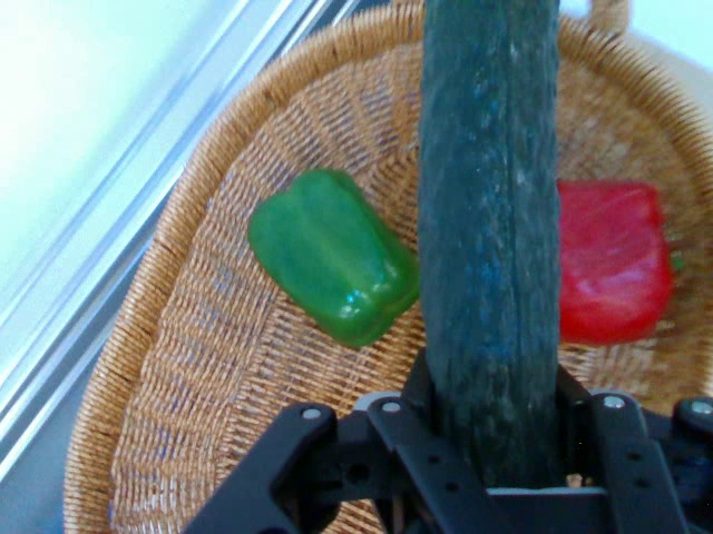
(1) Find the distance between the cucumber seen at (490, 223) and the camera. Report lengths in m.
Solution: 0.144 m
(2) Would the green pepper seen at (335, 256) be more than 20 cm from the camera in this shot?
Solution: Yes
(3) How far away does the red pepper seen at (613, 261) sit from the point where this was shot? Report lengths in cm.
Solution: 28.0 cm
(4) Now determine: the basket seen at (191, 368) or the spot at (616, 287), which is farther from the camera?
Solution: The basket seen at (191, 368)
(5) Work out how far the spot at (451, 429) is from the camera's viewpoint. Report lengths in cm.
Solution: 14.6 cm
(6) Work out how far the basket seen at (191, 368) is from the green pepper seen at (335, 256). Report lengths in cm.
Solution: 11.0 cm
